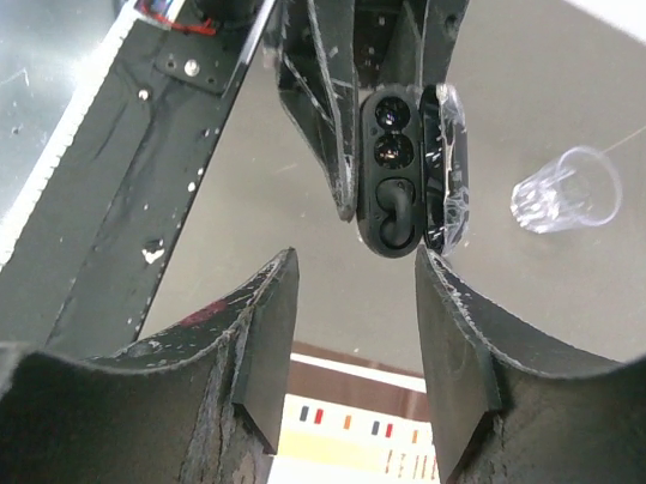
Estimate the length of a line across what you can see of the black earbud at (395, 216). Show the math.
Physical size ≈ 2.7 cm
Edges: (395, 179), (395, 248)
Size in the image = 248 - 179 = 69 px
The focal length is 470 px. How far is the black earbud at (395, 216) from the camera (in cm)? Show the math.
Distance from the camera = focal length * physical size / size in the image = 470 * 2.7 / 69 = 18.4 cm
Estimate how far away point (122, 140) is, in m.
0.425
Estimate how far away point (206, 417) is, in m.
0.061
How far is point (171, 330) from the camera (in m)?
0.087
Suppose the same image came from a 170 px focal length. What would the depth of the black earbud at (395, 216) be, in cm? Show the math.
Distance from the camera = focal length * physical size / size in the image = 170 * 2.7 / 69 = 6.7 cm
